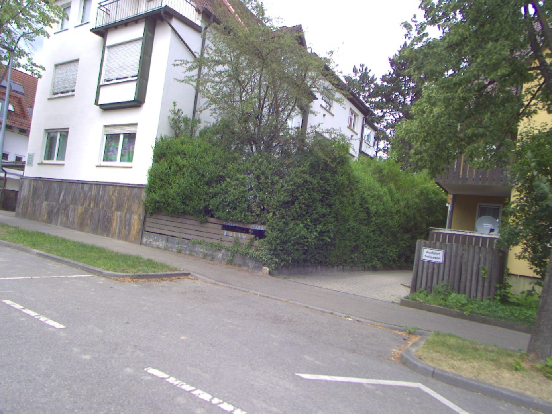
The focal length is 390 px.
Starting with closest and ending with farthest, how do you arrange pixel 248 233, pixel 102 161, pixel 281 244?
pixel 281 244, pixel 248 233, pixel 102 161

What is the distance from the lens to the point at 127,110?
50.3 ft

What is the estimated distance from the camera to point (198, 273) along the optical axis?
9762 mm

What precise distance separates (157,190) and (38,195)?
8597mm

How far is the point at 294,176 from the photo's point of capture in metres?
11.7

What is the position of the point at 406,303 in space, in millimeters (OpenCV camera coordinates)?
(2925, 2088, 8878)

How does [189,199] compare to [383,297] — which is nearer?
[383,297]

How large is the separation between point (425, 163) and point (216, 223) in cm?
699

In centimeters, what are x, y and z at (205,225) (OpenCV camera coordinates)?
(-223, 58, 1237)

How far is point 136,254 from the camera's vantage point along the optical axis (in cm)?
1150

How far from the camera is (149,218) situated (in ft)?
45.3

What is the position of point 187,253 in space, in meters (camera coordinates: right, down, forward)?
(-2.86, 1.45, 12.61)

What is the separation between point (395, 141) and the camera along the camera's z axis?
296 inches

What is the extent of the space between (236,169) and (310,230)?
289 cm

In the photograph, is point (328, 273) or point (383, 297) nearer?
point (383, 297)

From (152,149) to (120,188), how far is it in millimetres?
2051

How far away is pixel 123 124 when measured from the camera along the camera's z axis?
15.4 meters

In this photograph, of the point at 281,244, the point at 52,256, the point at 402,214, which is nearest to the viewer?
the point at 52,256

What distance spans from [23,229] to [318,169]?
10731mm

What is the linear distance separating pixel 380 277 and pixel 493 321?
7.57 metres

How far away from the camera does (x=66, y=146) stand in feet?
56.9

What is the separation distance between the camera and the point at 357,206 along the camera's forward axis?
1521cm

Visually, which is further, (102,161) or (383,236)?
(383,236)
